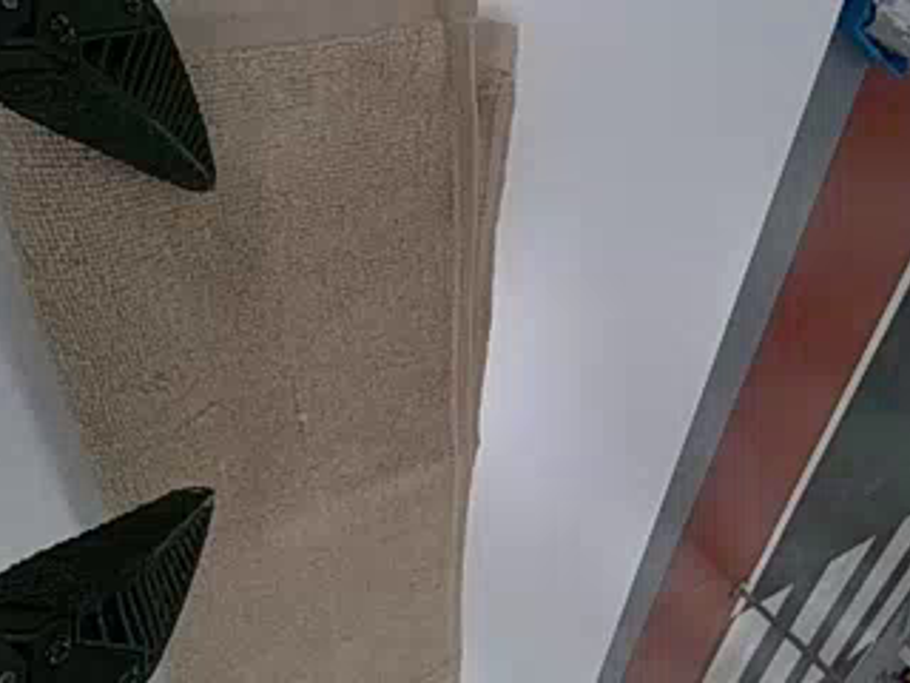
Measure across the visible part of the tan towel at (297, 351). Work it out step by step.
Actual span: about 17.8 cm
Edge pixels: (55, 351), (484, 351)
Apparent span = 484 - 55 = 429 px
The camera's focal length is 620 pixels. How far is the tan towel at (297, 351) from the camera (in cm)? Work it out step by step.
Depth = focal length * actual span / apparent span = 620 * 17.8 / 429 = 25.7 cm
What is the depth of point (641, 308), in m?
0.351
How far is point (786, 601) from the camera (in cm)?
378.3
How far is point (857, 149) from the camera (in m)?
1.860
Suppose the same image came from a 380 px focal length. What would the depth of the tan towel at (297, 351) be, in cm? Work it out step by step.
Depth = focal length * actual span / apparent span = 380 * 17.8 / 429 = 15.8 cm
